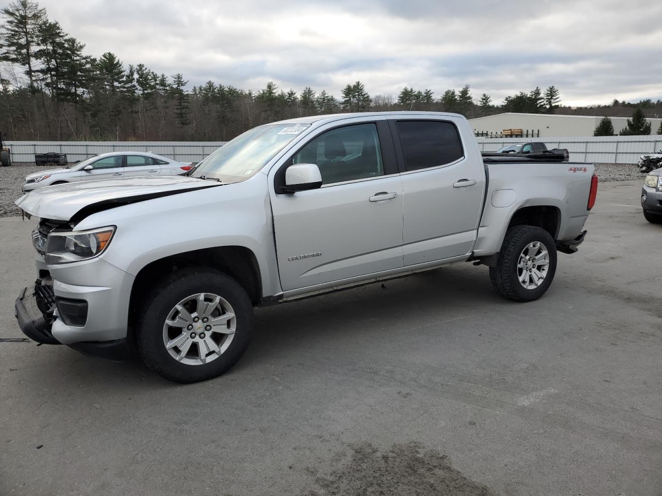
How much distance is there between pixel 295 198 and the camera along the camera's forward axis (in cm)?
409

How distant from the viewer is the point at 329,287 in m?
4.39

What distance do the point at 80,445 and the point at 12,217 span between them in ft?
39.0

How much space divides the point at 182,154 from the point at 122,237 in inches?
1366

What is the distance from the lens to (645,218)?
11234 millimetres

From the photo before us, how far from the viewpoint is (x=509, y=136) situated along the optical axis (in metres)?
65.2

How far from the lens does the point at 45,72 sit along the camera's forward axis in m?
52.4

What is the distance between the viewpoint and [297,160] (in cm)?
422

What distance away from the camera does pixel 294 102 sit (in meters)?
78.3

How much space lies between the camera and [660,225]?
10.5 m

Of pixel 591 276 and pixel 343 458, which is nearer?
pixel 343 458

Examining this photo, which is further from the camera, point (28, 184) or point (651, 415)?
point (28, 184)

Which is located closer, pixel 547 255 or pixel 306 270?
pixel 306 270

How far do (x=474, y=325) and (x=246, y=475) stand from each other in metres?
2.93

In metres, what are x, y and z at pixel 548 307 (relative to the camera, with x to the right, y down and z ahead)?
(2.32, 0.63, 5.52)

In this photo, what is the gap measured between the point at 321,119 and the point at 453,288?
2.89 m

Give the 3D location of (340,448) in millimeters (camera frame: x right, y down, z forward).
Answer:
(55, 1155, 2982)

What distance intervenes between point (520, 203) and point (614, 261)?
3.28 metres

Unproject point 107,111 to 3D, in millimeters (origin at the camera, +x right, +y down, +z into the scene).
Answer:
(-25925, -15831, 60281)

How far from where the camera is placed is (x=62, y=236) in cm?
346

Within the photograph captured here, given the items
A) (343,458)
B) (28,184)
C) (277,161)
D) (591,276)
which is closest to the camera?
(343,458)

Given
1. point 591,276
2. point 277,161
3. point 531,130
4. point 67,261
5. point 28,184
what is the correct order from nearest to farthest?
point 67,261 → point 277,161 → point 591,276 → point 28,184 → point 531,130

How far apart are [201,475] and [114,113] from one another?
215 ft
